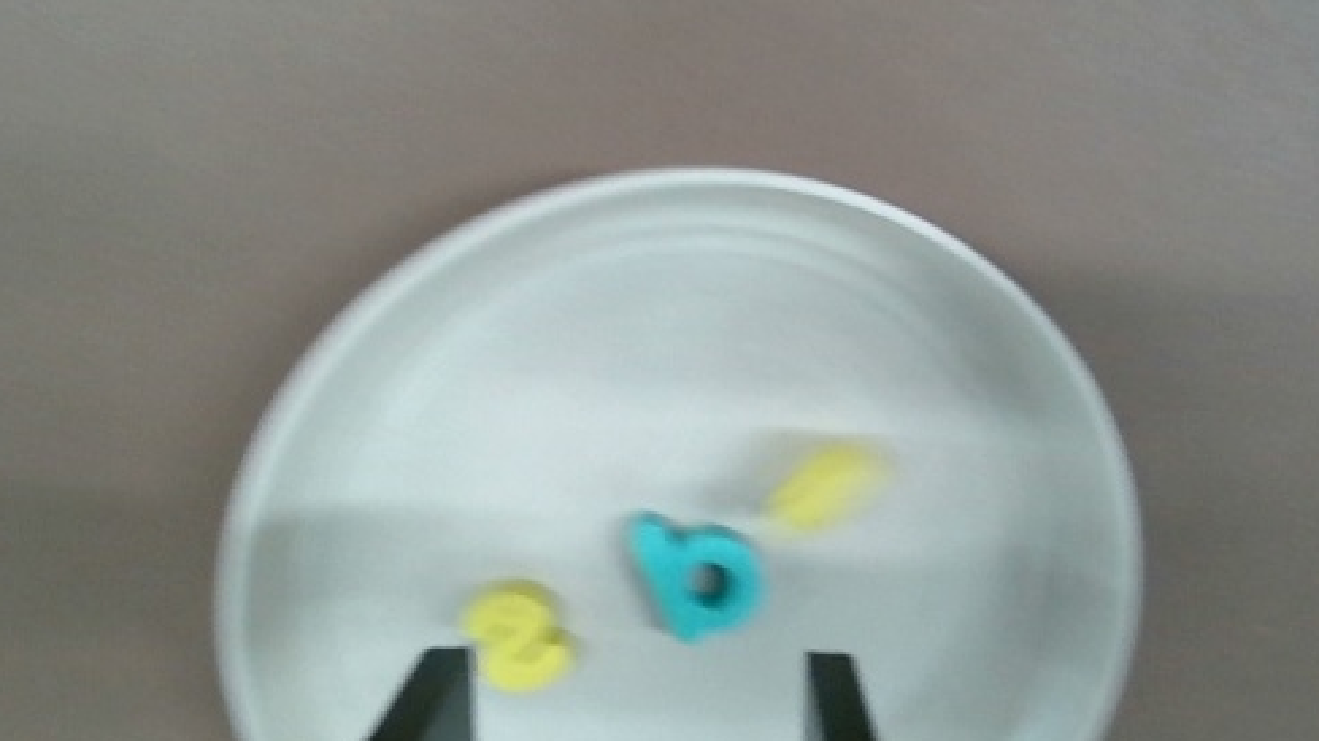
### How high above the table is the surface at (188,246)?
Its height is 0.0 centimetres.

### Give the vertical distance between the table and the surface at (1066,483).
It's 1.8 centimetres up.

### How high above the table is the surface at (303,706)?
Its height is 1.7 centimetres.

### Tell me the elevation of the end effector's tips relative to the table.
I'd estimate 8.6 centimetres.

